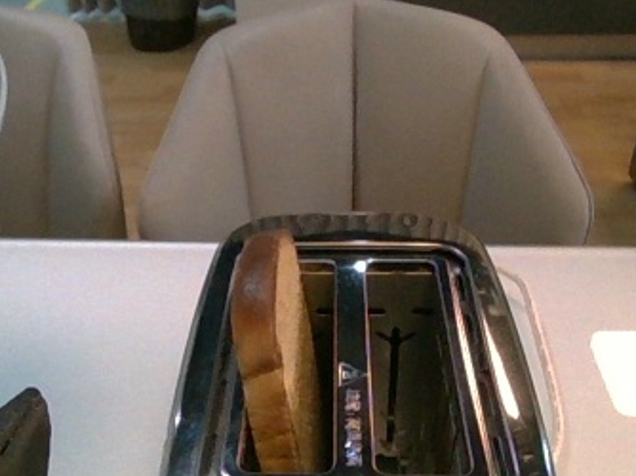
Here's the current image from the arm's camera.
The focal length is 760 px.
The depth of the surface at (448, 235) is 0.428 meters.
The estimated depth of the bread located at (269, 355) from the camera is 0.309 meters.
The surface at (486, 267) is at a depth of 0.412 meters.
